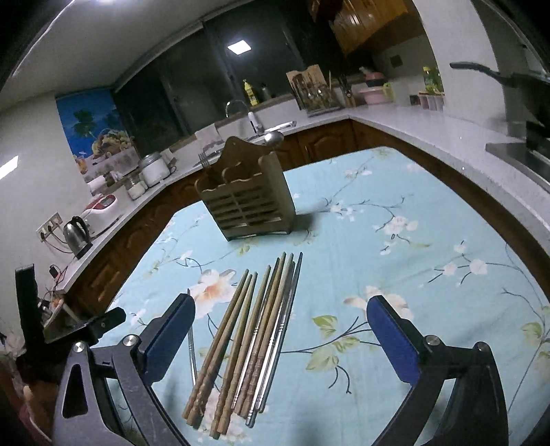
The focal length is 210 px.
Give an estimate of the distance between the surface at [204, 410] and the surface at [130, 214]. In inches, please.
52.6
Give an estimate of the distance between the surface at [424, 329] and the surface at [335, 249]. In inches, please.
6.6
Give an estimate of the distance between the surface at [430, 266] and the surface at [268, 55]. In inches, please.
82.3
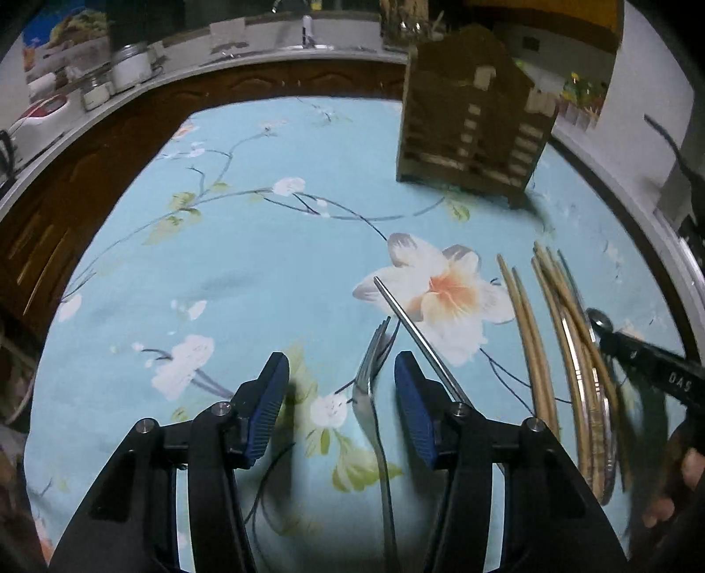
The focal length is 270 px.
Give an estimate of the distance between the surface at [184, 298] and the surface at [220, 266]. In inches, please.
1.4
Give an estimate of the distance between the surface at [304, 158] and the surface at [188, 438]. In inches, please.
11.2
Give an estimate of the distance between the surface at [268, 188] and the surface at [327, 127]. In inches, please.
6.7
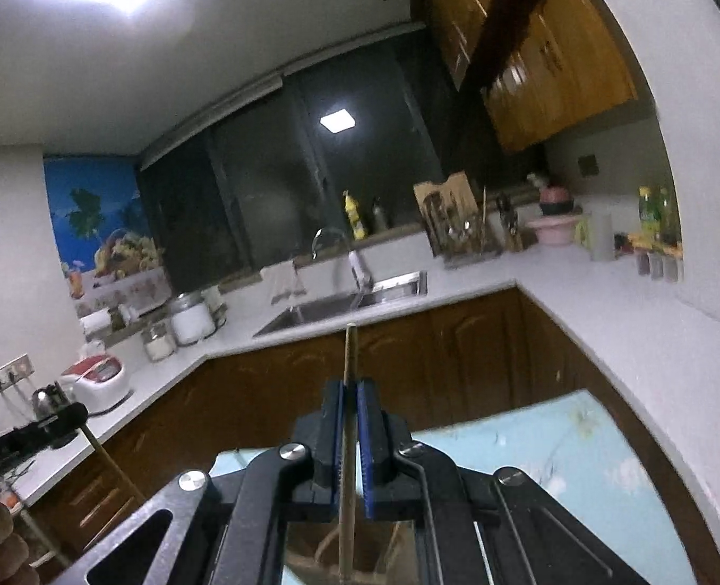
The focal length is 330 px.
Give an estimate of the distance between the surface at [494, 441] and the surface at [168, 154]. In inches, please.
103.4
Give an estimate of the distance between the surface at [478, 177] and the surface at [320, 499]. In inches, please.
73.4
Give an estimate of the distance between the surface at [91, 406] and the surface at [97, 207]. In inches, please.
55.3
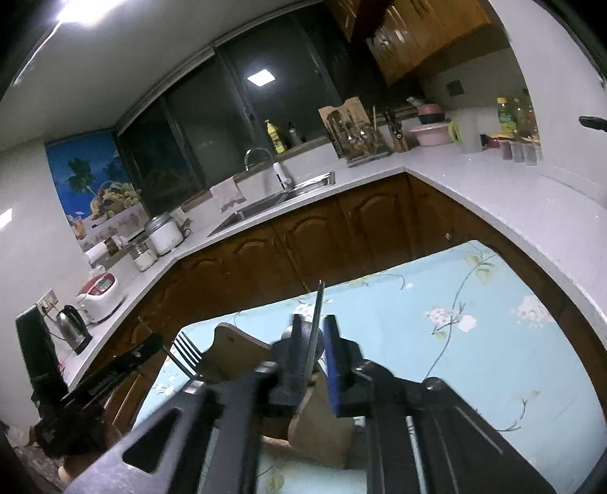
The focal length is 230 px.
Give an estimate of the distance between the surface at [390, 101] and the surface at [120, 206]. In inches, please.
95.7
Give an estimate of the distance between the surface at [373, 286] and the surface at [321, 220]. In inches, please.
29.9
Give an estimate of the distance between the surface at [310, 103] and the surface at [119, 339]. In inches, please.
74.7
